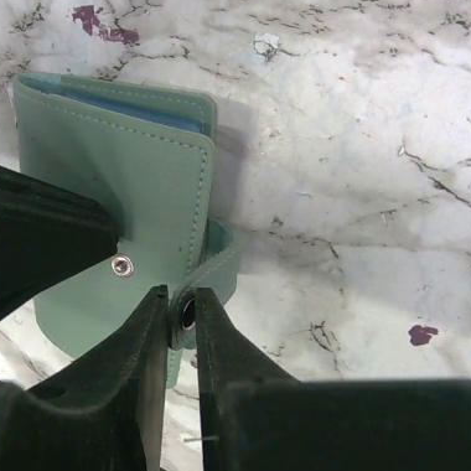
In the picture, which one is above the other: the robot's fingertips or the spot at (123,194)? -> the spot at (123,194)
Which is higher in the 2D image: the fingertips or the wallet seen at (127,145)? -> the wallet seen at (127,145)
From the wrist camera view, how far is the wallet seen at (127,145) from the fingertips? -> 50 millimetres
